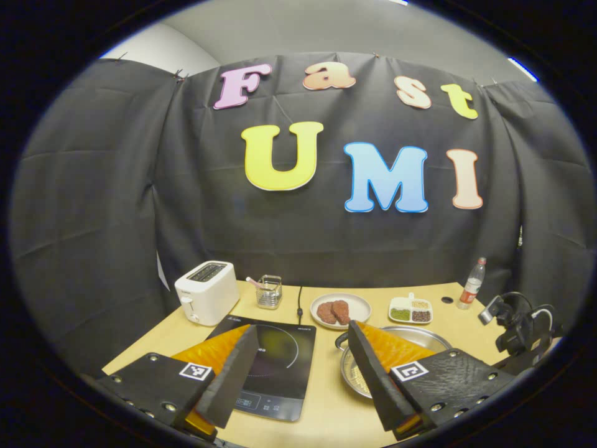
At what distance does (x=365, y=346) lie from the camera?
0.100 metres

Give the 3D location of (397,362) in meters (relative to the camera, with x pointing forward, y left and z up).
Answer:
(0.074, -0.055, -0.087)

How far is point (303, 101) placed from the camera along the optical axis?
2.483ft

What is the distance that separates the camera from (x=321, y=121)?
0.763m

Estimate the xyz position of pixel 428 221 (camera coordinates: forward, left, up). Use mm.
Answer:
(760, -582, 15)

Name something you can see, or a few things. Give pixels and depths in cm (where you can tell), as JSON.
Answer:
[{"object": "pot", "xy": [357, 375]}, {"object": "cooktop", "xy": [278, 367], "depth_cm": 34.2}]

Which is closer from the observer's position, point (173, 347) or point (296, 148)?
point (173, 347)

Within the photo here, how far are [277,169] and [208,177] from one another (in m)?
0.348

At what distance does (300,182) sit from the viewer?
80.6 centimetres

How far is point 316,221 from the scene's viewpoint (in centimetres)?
84.0

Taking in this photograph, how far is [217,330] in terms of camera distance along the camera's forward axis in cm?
46.4

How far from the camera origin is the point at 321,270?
2.868 ft

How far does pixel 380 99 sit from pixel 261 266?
3.478 ft

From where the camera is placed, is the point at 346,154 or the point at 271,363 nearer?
the point at 271,363

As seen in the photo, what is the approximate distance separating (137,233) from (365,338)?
1063 mm

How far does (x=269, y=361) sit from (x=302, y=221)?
0.625 metres

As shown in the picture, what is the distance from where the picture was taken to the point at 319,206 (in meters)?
0.827

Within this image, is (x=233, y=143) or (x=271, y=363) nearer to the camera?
(x=271, y=363)
